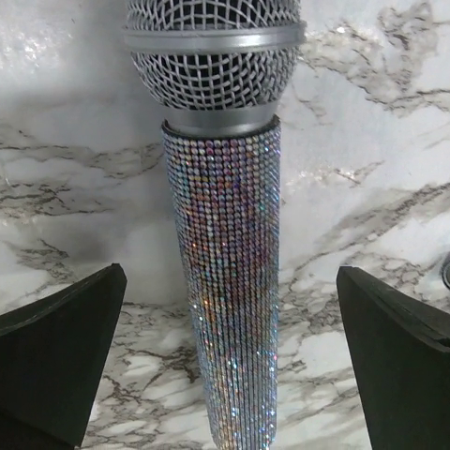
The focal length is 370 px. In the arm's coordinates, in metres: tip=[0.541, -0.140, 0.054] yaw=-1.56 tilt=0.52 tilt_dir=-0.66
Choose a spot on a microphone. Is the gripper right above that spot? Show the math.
Microphone: pixel (216, 60)
Going straight down, the gripper lands at: (233, 275)
Gap right in the picture: about -0.009 m
Gap up in the picture: about 0.080 m
Picture right, in the arm's axes = (cos(yaw), sin(yaw)) = (cos(-1.56), sin(-1.56)) = (0.011, -1.000)
Picture up, in the arm's axes = (-sin(yaw), cos(yaw)) = (1.000, 0.011)
Move = gap right * picture right + gap up * picture up = -0.009 * (0.011, -1.000) + 0.080 * (1.000, 0.011) = (0.080, 0.010) m
Goal = tip + move = (0.541, -0.140) + (0.080, 0.010) = (0.621, -0.130) m
Distance to move = sqrt(0.080^2 + 0.010^2) = 0.081 m
Lined up (within 0.02 m)? 0.081 >= 0.02, so no
